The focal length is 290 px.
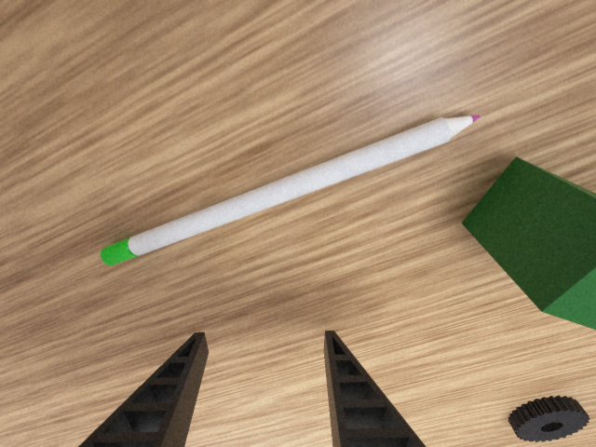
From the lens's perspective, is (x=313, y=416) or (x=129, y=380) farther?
(x=313, y=416)

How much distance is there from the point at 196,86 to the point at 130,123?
0.081 feet

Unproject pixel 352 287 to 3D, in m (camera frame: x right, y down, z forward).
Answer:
(0.024, 0.028, 0.128)

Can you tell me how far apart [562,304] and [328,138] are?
76 mm

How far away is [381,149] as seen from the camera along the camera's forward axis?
0.291 feet

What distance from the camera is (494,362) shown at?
15.9cm

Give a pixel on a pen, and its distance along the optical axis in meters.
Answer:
[291,187], 0.095 meters

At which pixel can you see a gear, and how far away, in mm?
(547, 413), 172 mm

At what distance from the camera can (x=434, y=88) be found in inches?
3.38

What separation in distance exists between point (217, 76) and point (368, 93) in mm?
44

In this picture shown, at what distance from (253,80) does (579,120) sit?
0.332ft

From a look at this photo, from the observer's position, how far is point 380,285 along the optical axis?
0.128m

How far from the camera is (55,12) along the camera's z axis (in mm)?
76

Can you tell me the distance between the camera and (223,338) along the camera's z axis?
146 millimetres

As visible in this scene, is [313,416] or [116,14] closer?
[116,14]

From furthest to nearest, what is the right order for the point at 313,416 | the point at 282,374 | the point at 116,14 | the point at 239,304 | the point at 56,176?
the point at 313,416
the point at 282,374
the point at 239,304
the point at 56,176
the point at 116,14

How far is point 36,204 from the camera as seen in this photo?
0.106 meters

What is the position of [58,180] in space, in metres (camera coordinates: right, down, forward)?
(-0.083, -0.015, 0.101)

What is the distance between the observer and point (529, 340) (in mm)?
149
